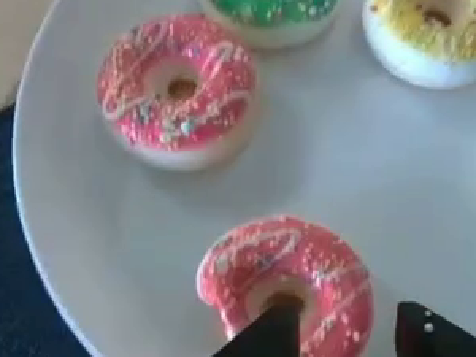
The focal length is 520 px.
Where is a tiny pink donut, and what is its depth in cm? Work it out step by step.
Pixel: (308, 272)
Opposite edges: (221, 238), (363, 347)
Span in the image = √((363 − 221)² + (347 − 238)²) = 179 px
True span ≈ 4.6 cm
Distance from the camera = focal length × true span ÷ span in the image = 520 × 4.6 ÷ 179 = 13.4 cm
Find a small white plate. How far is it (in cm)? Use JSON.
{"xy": [86, 249], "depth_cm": 13.6}
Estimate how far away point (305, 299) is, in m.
0.130
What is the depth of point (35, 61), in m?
0.142
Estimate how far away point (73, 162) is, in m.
0.143
